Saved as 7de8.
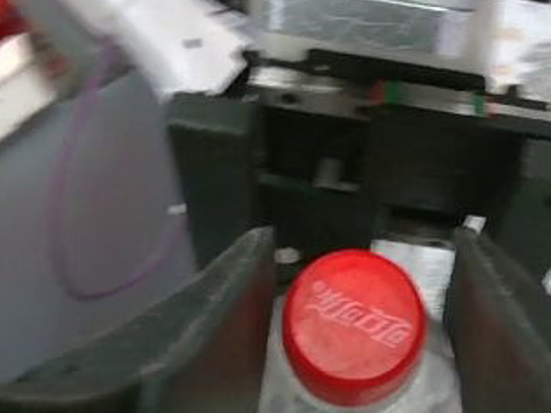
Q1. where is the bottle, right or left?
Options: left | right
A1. right

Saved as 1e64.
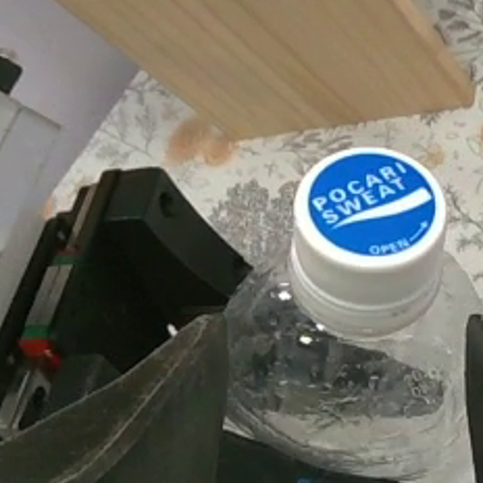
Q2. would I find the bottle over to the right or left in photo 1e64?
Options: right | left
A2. right

